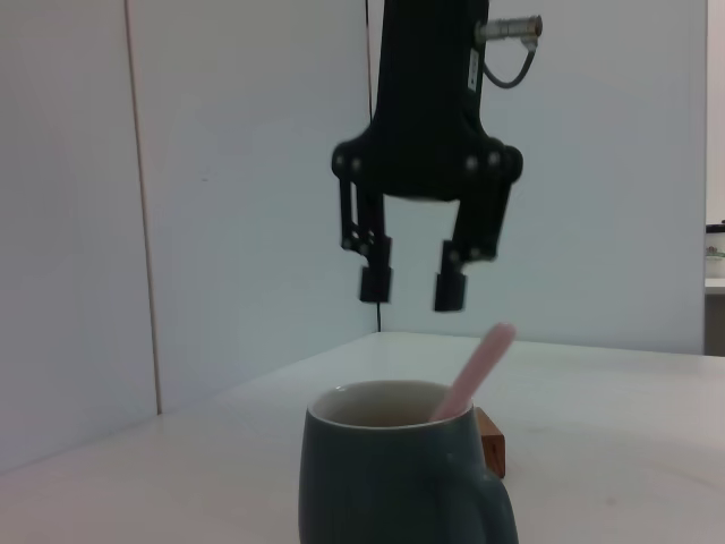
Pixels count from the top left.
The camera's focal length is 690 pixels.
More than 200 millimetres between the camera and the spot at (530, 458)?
yep
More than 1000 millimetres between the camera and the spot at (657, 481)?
nope
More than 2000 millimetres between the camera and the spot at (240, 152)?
nope
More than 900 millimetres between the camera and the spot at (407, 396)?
nope
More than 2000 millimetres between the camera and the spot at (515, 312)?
nope
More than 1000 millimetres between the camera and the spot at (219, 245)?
nope
